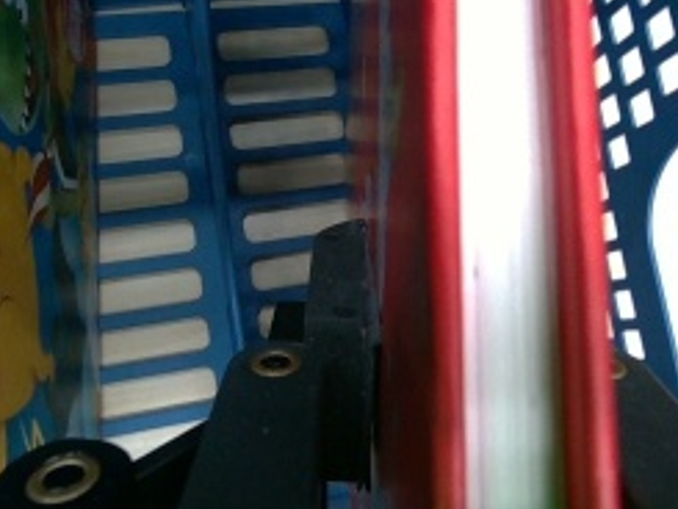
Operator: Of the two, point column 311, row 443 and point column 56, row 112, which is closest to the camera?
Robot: point column 311, row 443
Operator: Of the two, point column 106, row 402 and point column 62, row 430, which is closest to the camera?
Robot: point column 62, row 430
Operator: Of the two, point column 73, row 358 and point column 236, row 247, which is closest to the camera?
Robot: point column 73, row 358
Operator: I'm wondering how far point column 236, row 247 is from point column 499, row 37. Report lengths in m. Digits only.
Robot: 0.253
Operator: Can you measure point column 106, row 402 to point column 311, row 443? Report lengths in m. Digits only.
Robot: 0.242
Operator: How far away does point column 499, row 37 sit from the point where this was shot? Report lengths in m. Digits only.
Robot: 0.051
